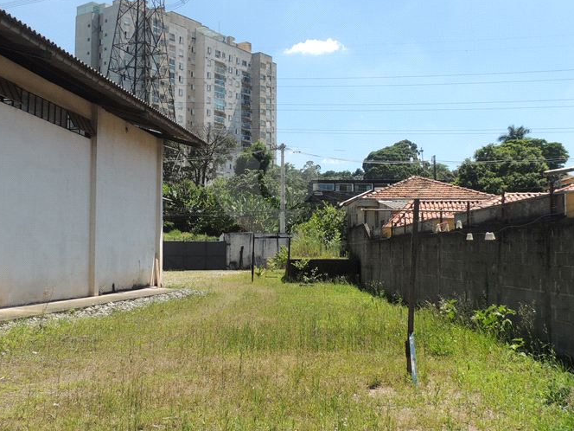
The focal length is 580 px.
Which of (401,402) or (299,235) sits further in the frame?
(299,235)

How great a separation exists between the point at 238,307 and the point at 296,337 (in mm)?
4441

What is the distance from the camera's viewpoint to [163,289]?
17.7 meters

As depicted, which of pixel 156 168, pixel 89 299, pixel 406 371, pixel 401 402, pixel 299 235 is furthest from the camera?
pixel 299 235

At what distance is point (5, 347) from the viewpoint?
7647mm

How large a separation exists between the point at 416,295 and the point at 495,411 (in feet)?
29.9

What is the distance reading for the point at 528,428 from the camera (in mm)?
4661

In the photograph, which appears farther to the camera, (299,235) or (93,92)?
(299,235)

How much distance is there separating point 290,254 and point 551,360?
1649 centimetres

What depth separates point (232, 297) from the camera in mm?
15587

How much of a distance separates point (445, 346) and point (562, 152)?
51.2 m

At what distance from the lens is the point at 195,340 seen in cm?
830

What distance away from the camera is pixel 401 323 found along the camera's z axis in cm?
989

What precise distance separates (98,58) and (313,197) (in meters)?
31.6

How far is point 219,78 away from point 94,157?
2570 inches

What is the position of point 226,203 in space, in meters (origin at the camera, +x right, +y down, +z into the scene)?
(-4.53, -0.89, 43.35)

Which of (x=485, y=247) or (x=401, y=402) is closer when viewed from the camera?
(x=401, y=402)

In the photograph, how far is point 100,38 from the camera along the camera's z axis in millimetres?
66820

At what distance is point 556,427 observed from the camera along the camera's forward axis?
456cm

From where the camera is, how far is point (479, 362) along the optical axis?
23.2 feet

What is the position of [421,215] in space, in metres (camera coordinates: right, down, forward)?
(4.43, 0.00, 19.37)

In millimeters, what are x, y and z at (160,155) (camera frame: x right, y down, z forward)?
(-4318, -2049, 19521)

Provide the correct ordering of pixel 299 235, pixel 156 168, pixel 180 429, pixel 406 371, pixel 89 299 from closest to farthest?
pixel 180 429
pixel 406 371
pixel 89 299
pixel 156 168
pixel 299 235
